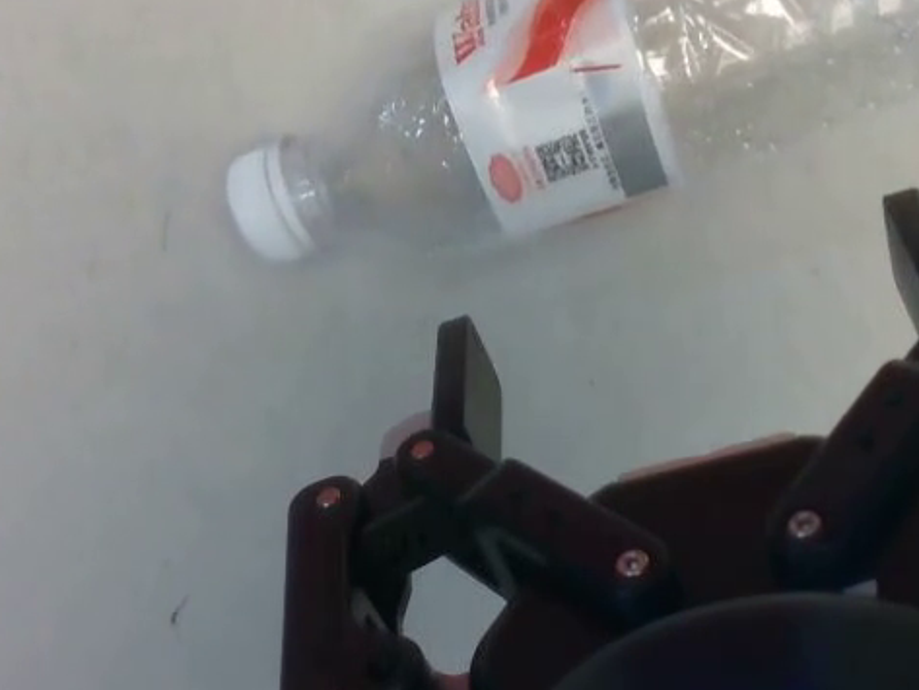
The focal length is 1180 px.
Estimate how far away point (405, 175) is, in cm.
31.0
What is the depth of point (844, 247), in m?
0.39
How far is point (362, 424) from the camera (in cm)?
42.8
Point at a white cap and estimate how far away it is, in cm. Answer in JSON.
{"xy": [259, 201], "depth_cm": 32.7}
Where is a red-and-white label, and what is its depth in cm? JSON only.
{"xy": [554, 96], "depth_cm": 29.2}
